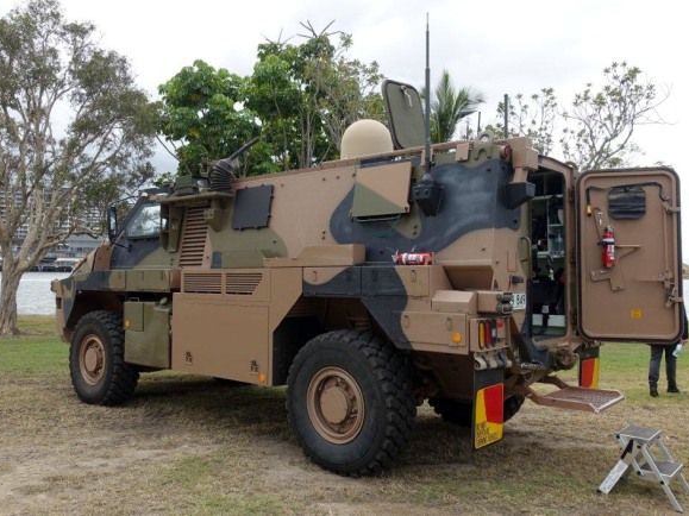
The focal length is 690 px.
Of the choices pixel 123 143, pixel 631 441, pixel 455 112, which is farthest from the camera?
pixel 123 143

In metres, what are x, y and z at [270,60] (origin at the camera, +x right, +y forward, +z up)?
(-1.56, 14.64, 4.19)

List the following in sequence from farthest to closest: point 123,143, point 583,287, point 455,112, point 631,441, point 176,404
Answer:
1. point 123,143
2. point 455,112
3. point 176,404
4. point 583,287
5. point 631,441

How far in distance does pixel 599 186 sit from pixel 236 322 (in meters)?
3.20

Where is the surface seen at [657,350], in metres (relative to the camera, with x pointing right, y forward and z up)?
(3.72, 8.23, -1.10)

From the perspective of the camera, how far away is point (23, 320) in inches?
1071

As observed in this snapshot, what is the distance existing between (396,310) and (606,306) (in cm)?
194

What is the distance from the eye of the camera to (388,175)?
5456mm

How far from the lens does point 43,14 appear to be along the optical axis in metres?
18.8

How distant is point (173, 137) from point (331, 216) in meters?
10.1

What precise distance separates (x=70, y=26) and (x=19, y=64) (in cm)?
172

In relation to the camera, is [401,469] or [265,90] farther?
[265,90]

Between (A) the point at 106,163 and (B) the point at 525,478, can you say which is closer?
(B) the point at 525,478

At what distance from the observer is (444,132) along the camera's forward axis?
44.0 feet

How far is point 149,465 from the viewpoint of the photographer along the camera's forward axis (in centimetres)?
519

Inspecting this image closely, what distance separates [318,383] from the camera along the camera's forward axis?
5200mm

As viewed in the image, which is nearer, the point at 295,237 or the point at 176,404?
the point at 295,237

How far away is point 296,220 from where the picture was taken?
20.0 feet

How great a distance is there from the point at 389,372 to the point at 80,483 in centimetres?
224

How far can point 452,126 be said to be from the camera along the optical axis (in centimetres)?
1344

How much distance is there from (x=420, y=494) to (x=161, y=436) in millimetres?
2622

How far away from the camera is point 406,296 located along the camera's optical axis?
4772mm

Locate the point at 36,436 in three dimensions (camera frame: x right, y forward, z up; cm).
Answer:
(-268, 603, -156)
